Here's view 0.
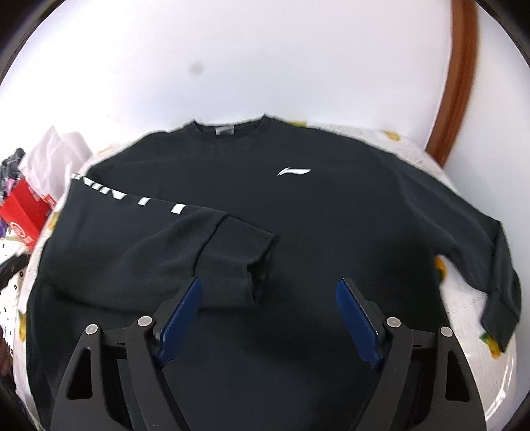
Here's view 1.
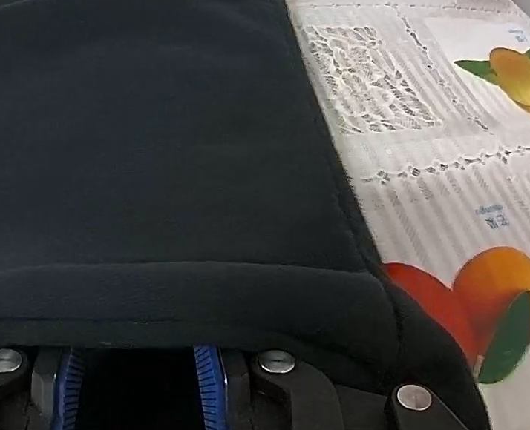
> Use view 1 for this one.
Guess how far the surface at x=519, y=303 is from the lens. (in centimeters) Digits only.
15.7
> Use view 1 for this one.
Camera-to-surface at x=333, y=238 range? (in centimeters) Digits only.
13.2
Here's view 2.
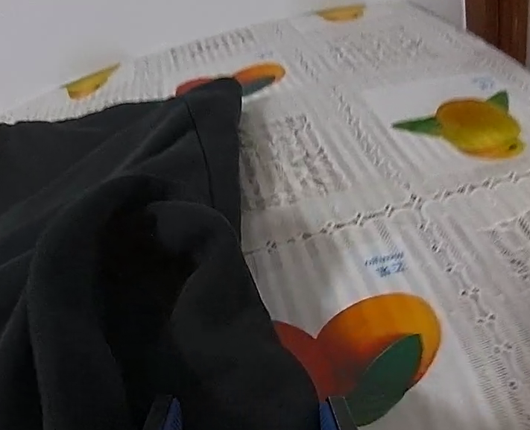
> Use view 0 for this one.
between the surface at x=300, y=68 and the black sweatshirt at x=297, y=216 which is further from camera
surface at x=300, y=68
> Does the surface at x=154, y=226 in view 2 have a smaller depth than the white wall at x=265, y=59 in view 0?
yes
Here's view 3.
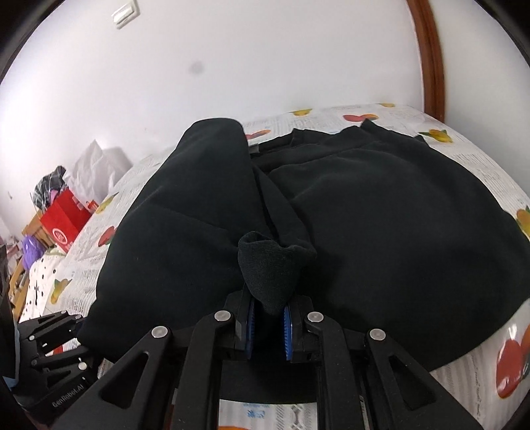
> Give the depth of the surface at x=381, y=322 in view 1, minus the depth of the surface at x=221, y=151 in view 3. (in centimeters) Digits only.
-7.1
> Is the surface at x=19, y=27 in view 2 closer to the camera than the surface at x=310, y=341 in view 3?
no
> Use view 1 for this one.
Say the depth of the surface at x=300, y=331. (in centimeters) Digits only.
10.1
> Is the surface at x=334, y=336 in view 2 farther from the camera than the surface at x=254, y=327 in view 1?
yes
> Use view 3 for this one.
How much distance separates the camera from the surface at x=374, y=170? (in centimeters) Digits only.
16.3
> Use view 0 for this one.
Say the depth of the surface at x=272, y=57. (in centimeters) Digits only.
30.7
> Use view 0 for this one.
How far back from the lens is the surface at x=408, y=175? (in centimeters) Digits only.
27.3
